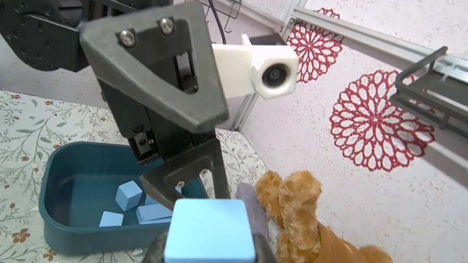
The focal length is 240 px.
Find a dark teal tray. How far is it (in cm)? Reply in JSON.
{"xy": [89, 167], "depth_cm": 42.2}
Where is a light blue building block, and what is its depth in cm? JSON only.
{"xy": [210, 254], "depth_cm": 7.9}
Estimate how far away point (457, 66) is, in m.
0.399
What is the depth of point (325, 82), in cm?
64.3
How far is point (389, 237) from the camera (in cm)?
47.0
